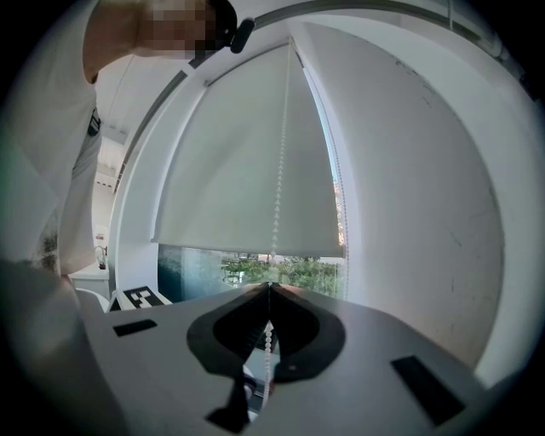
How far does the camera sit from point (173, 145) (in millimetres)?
574

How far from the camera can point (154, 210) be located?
1.638ft

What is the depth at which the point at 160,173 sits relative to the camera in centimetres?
52.6

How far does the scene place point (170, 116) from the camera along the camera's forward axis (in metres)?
0.53

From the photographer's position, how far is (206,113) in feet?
1.72

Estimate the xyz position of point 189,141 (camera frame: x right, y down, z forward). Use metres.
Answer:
(-0.411, -0.380, 0.511)

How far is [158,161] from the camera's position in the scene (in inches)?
20.11

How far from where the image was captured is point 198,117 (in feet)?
1.82

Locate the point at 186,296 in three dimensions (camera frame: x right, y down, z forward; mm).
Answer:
(-596, 529, 705)

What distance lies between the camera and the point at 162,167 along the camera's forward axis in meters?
0.53

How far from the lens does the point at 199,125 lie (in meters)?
0.51
